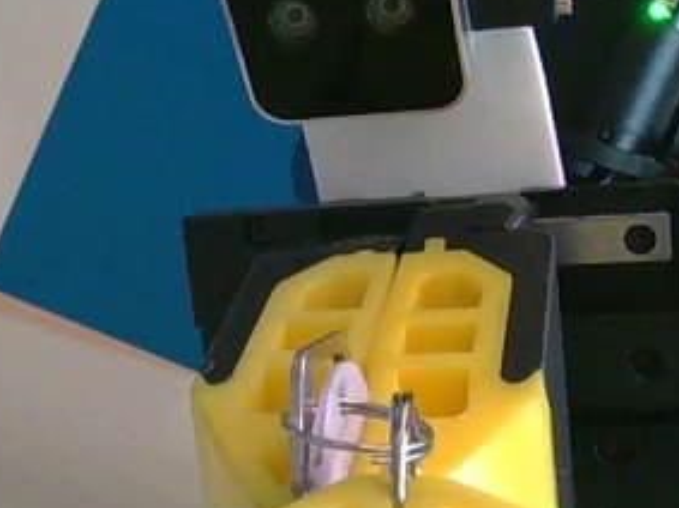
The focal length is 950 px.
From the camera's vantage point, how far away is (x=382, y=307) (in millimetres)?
148

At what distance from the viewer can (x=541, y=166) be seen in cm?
18.3

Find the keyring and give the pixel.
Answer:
(368,425)

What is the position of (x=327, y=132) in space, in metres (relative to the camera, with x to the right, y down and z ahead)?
(-0.002, -0.024, 0.184)

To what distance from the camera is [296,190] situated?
63.7 cm

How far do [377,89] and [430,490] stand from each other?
0.098 m

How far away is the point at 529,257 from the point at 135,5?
50.1 cm

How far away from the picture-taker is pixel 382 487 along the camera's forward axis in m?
0.088

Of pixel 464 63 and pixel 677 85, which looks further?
pixel 677 85

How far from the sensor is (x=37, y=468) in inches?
27.53

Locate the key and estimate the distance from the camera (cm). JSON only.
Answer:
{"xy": [322, 432], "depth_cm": 11.2}

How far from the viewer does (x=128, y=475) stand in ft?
2.313

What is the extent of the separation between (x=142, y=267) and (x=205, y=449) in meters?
0.533

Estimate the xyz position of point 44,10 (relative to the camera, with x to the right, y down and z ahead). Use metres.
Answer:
(-0.187, -0.155, 0.596)

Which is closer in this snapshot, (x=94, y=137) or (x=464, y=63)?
(x=464, y=63)

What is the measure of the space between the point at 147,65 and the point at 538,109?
473mm

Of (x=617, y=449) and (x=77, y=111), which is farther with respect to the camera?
(x=77, y=111)

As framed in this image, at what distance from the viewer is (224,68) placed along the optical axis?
0.613 meters

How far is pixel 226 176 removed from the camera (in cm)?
63.7
